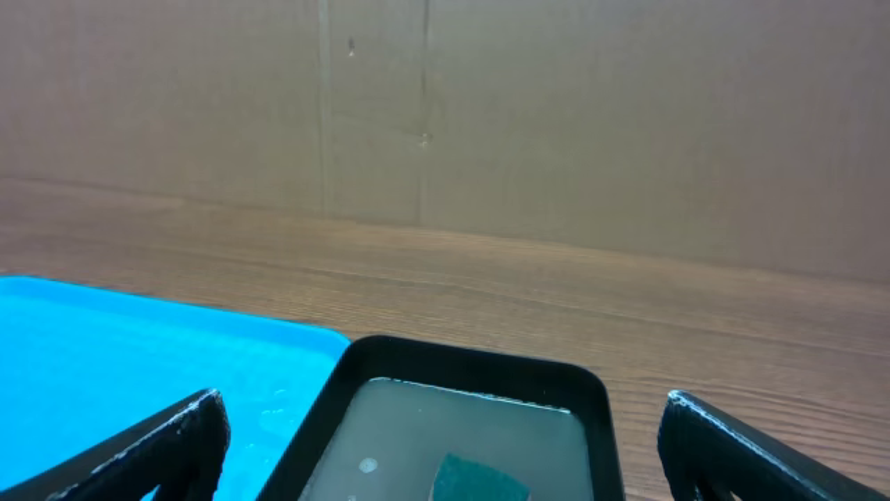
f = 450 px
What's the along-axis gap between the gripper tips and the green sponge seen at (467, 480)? 10.5 centimeters
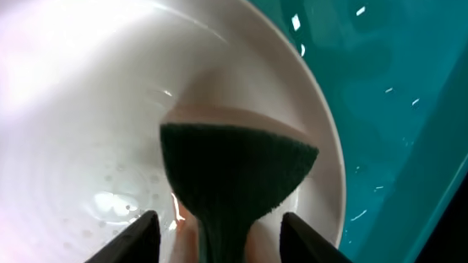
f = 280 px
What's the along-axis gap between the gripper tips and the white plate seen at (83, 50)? 3.9 centimeters
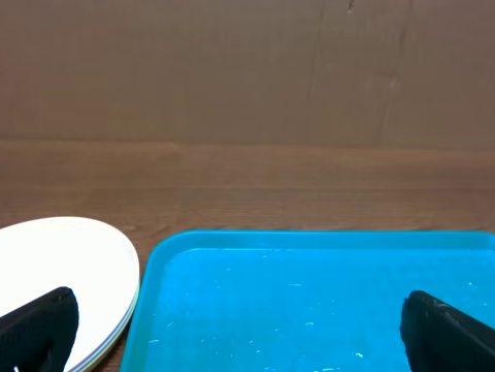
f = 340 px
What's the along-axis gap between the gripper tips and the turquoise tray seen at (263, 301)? 15.4 centimeters
